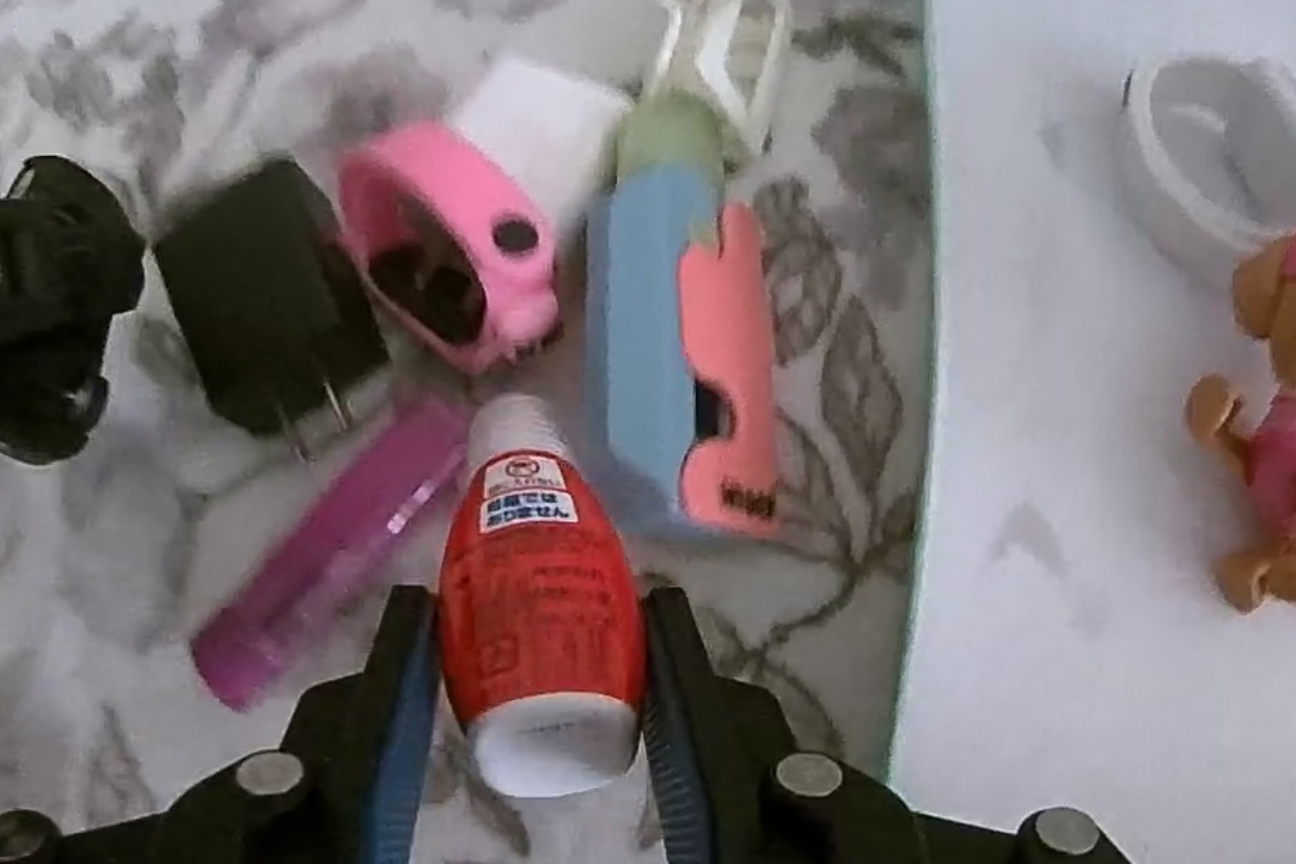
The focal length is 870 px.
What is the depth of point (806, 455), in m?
0.168
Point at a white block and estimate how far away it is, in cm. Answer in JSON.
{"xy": [541, 113], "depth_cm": 18.2}
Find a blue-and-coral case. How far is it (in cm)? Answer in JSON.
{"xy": [682, 365], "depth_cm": 15.2}
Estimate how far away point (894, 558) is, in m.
0.156
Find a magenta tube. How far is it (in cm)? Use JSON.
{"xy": [331, 555], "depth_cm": 17.6}
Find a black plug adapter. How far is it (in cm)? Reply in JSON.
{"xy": [267, 302], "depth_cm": 18.3}
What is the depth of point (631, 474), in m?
0.144
